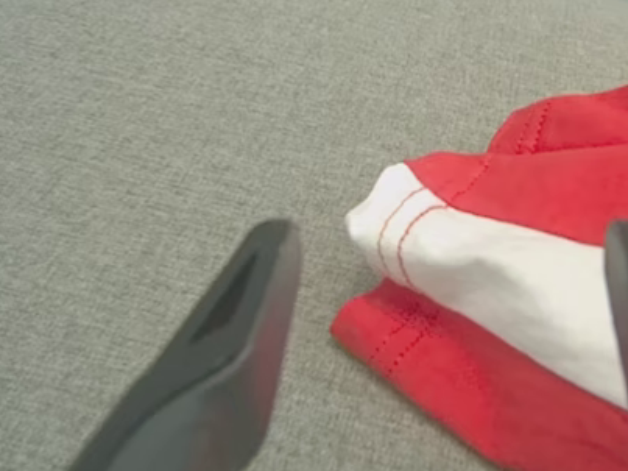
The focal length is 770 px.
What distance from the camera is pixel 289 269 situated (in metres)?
0.098

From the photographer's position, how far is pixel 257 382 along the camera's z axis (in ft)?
0.282

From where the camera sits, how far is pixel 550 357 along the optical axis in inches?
5.99

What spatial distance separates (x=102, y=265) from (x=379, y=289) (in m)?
0.071

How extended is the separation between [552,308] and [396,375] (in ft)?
0.136

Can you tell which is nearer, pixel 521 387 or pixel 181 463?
pixel 181 463

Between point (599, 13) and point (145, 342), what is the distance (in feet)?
0.856

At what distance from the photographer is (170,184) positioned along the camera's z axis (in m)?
0.223

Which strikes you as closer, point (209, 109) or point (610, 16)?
point (209, 109)

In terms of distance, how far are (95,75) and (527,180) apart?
153 millimetres

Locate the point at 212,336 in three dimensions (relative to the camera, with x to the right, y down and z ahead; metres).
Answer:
(-0.011, 0.011, 0.085)

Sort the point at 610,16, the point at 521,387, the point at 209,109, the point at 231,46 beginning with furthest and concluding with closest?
the point at 610,16 → the point at 231,46 → the point at 209,109 → the point at 521,387

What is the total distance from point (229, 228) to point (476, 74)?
118 mm

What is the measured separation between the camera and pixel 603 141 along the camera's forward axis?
18.4cm

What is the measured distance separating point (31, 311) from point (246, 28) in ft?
0.459

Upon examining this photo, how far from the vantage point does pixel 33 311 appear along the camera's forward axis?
19.1 cm

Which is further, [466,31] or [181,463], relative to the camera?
[466,31]

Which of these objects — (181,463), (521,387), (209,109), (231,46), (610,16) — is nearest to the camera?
(181,463)

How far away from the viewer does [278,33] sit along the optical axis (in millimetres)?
283

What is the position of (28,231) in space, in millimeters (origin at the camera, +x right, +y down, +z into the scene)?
(-73, -1, 209)

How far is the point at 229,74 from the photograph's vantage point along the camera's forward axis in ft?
0.862

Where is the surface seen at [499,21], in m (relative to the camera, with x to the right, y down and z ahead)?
(0.078, -0.090, 0.310)

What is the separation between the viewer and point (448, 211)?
17.1 cm
